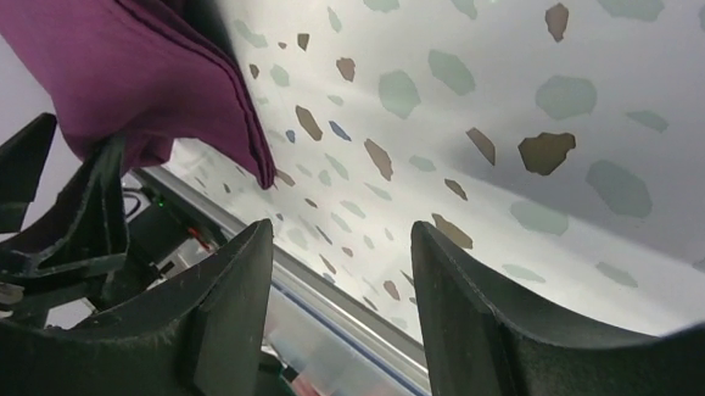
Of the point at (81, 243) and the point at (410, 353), the point at (81, 243) is higher.
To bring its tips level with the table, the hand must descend 1.6 inches.
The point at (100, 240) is 3.7 inches above the table.
